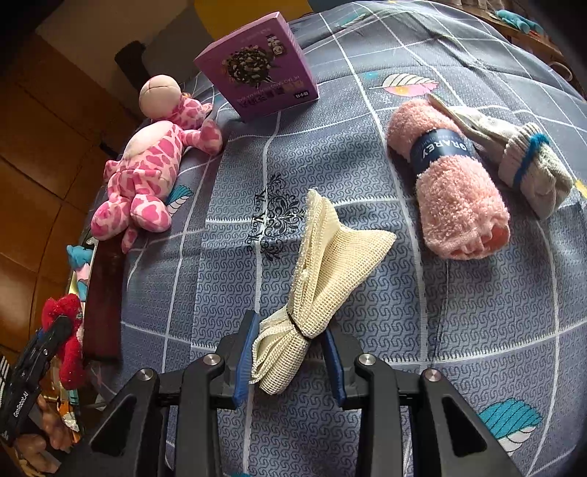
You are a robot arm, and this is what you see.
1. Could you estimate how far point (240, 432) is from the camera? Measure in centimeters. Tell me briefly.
Looking through the camera, point (240, 432) is about 11.3 cm away.
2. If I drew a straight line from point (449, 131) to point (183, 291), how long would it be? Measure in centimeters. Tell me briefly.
The actual distance between point (449, 131) and point (183, 291) is close to 23.8 cm.
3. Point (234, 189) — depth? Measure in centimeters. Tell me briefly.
Seen from the camera, point (234, 189) lies at a depth of 19.5 cm.
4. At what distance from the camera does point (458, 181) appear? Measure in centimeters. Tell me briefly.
The camera is separated from point (458, 181) by 8.4 cm.
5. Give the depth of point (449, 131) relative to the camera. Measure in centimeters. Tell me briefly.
The distance between the lens and point (449, 131) is 9.6 cm.
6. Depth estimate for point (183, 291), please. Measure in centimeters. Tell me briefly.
The range from the camera to point (183, 291) is 18.5 cm.
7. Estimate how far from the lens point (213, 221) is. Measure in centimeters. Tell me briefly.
The distance from the camera to point (213, 221) is 18.6 cm.
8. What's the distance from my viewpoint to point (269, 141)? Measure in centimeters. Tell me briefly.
Looking through the camera, point (269, 141) is about 20.5 cm away.
